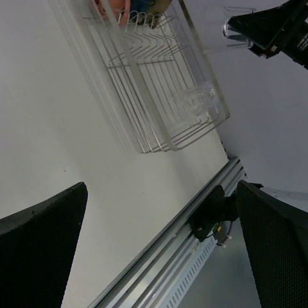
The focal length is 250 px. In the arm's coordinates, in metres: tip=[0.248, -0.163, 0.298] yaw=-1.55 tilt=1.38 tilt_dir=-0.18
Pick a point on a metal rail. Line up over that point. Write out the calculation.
Metal rail: at (165, 257)
Where the gripper would land: (6, 230)
Offset right in the image ≈ 0.317 m
Offset up in the image ≈ -0.025 m
Image right, in the arm's axes = (cos(yaw), sin(yaw)) = (cos(-1.55), sin(-1.55)) = (0.021, -1.000)
Image up, in the arm's axes = (-sin(yaw), cos(yaw)) = (1.000, 0.021)
Move = offset right · image right + offset up · image up = 0.317 · (0.021, -1.000) + (-0.025) · (1.000, 0.021) = (-0.018, -0.318) m
Target = tip + move = (0.248, -0.163) + (-0.018, -0.318) = (0.230, -0.481) m
Distance to move = √((-0.018)² + (-0.318)²) = 0.319 m
Lined up before moving (within 0.02 m)? 0.319 ≥ 0.02, so no
